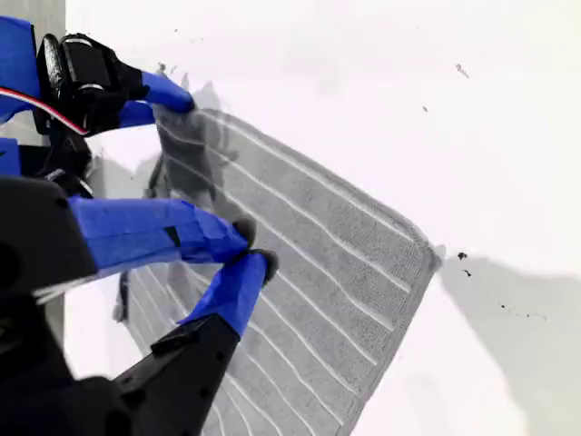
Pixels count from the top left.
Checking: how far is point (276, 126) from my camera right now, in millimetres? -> Approximately 264 millimetres.
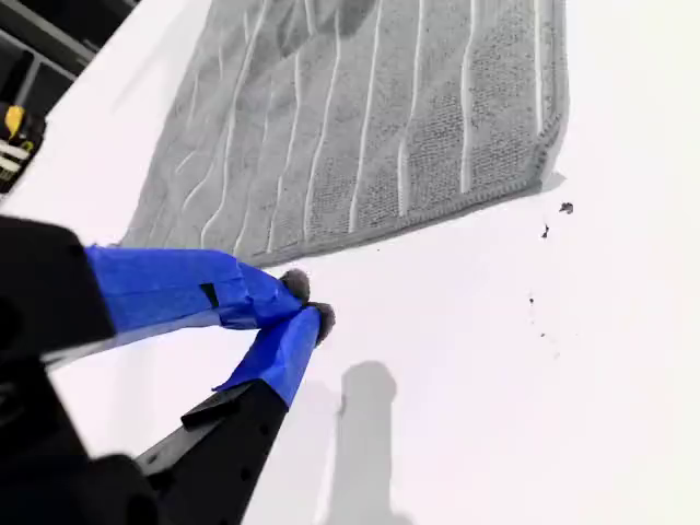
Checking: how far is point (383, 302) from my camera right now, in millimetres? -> Approximately 162 millimetres.
